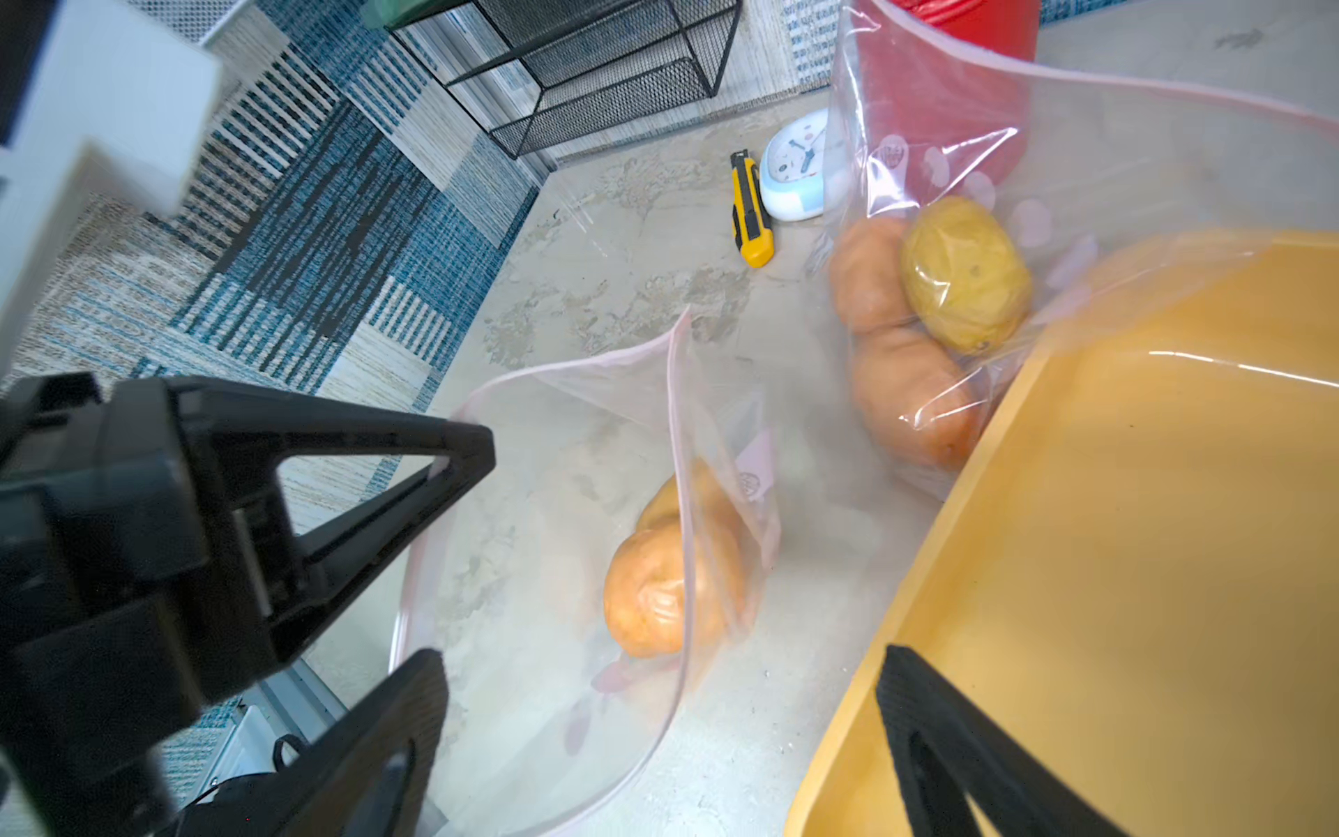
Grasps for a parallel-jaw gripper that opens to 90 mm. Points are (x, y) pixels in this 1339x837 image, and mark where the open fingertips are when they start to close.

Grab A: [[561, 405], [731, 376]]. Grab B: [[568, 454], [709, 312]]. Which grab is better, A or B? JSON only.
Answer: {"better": "A", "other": "slips"}

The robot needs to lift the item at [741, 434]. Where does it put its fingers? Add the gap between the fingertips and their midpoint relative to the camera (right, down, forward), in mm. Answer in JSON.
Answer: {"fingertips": [[562, 408], [729, 354]], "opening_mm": 78, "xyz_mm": [-9, -12, 190]}

